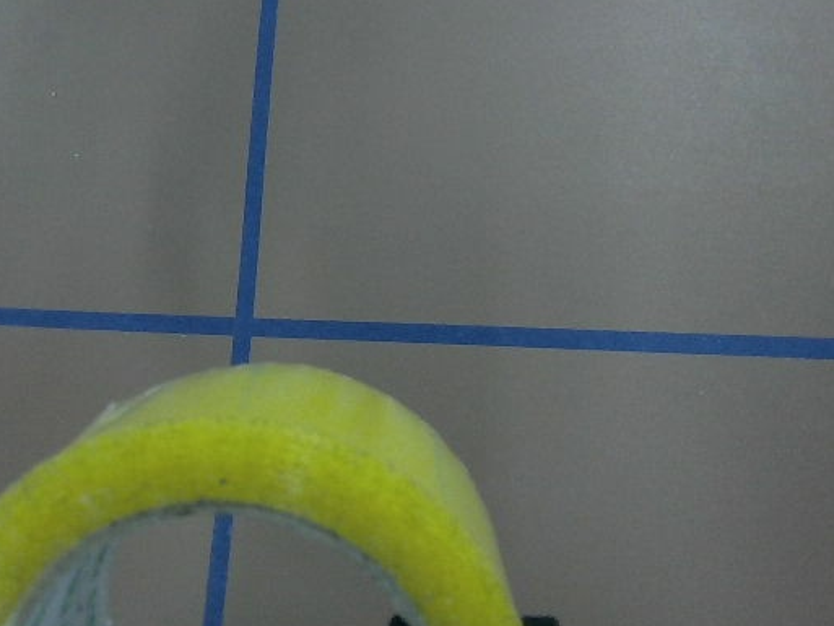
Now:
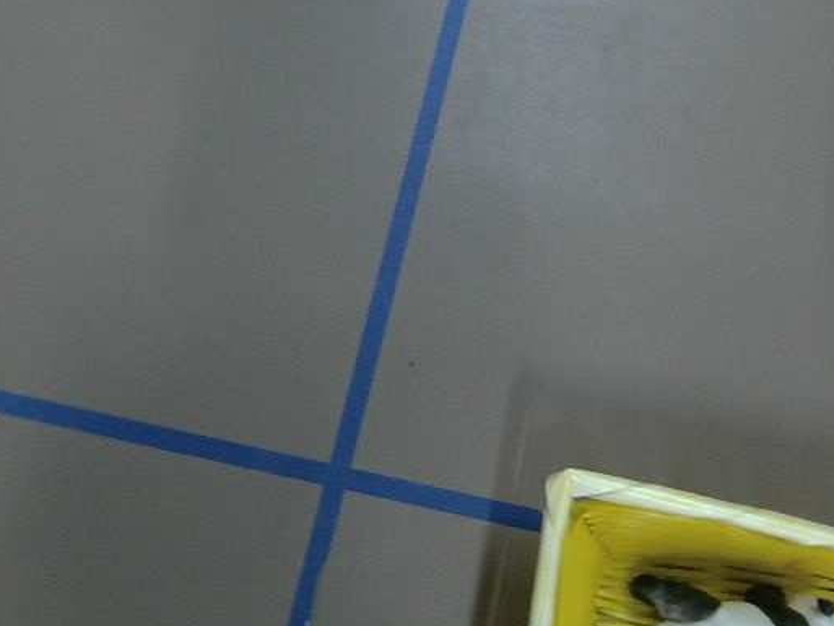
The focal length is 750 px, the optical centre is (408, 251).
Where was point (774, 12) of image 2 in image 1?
out of view
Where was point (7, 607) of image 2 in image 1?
[780, 532]
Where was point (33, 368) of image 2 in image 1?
[728, 310]
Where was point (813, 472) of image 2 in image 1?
out of view
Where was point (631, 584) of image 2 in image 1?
out of view
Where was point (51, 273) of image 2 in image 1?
[714, 222]
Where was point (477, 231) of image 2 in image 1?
out of view
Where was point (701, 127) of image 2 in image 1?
out of view
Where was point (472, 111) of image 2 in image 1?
out of view
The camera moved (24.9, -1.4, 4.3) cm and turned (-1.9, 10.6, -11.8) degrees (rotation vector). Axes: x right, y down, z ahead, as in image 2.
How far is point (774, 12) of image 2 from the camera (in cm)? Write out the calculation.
Same point in image 1: out of view, so can't triangulate
Estimated depth ≈ 40.0 cm
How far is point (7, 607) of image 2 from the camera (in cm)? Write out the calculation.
Same point in image 1: (780, 532)
Lens distortion: small
Corrected for the turn = (780, 532) rotated by (1.9, -10.6, 11.8) degrees = (561, 539)
Disparity in x = 561 − 7 = 554 px
Pixels from centre = 561 − 408 = 153 px
Depth = (focal length × move right − pixels from centre × move ahead) / disparity = (750 × 24.9 − 153 × 4.3) / 554 = (18675 − 657.9) / 554 = 18017.1 / 554 = 32.5 cm
